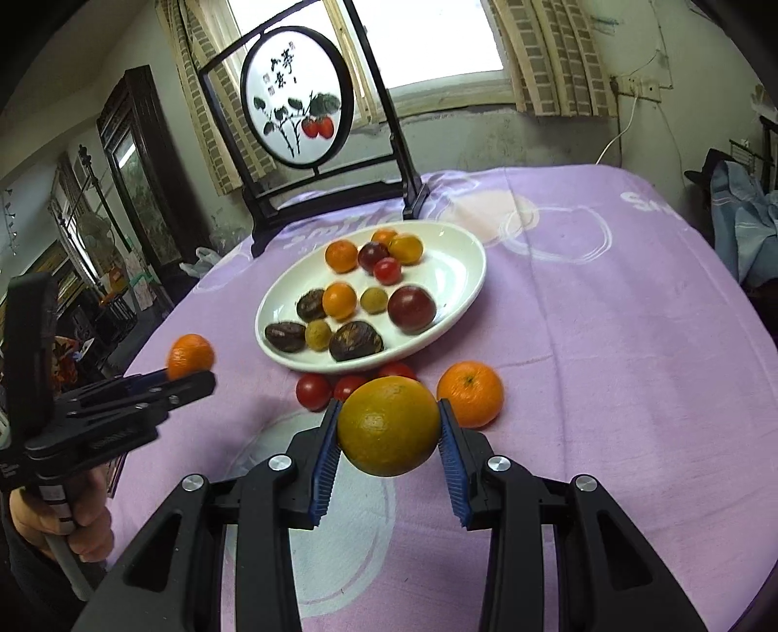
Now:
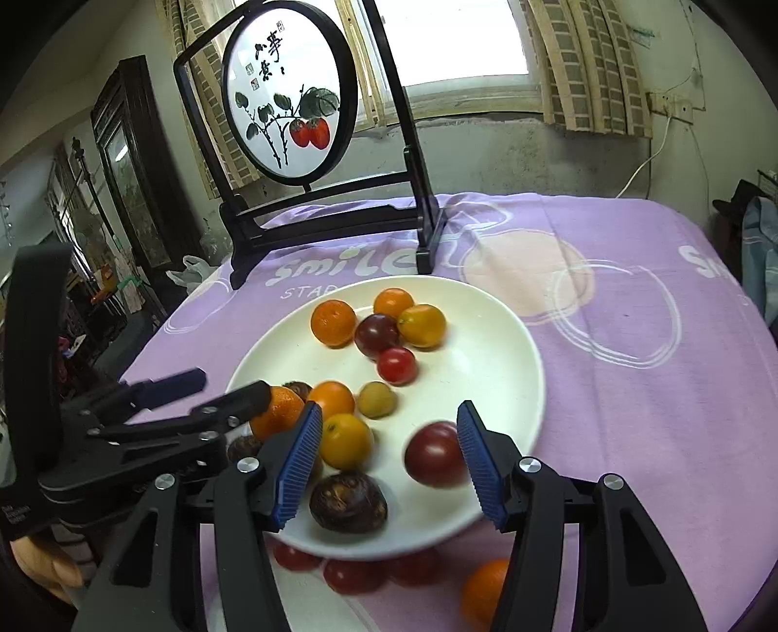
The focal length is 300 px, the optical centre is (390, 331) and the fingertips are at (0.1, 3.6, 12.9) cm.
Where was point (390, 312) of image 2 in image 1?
[382, 241]
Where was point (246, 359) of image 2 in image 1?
[272, 290]
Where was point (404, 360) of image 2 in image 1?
[392, 266]
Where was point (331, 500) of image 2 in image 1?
[342, 342]
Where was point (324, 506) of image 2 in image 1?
[336, 345]
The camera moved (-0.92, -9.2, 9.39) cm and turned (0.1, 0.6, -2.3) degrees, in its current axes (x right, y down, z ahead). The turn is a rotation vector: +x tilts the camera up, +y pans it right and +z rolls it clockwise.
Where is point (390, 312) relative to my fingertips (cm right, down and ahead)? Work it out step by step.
In image 1: (382, 241)
Lens distortion: small
With the camera's turn undone = (382, 241) rotated by (-0.1, -0.6, 2.3) degrees = (382, 241)
Shift in y = 241 - 312 = -71 px
Pixels from centre = 241 - 331 = -90 px
Depth = (focal length * move down - pixels from centre * move ahead) / shift = (300 * (-9.2) - (-90) * 9.39) / (-71) = (-2760 - (-845.1)) / (-71) = -1914.9 / (-71) = 27.0 cm
Right of the camera = (x - centre x) * depth / focal length = (390 - 390) * 27.0 / 300 = 0.0 cm
Down from the camera = (y - centre y) * depth / focal length = (312 - 331) * 27.0 / 300 = -1.7 cm
Offset = (right, down, depth) - fingertips = (0.0, -1.7, 27.0) - (0.1, 3.6, 12.9) = (-0.1, -5.3, 14.1) cm
Is that point where the fingertips would close? no
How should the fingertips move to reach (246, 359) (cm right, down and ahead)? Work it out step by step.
In image 1: (272, 290)
Lens distortion: too large to triangulate
Estimated depth ≈ 26.2 cm
Right of the camera ≈ -13.7 cm
Down from the camera ≈ 2.8 cm
Offset = (right, down, depth) - fingertips = (-13.7, 2.8, 26.2) - (0.1, 3.6, 12.9) = (-13.8, -0.8, 13.3) cm
Is that point where the fingertips would close? no
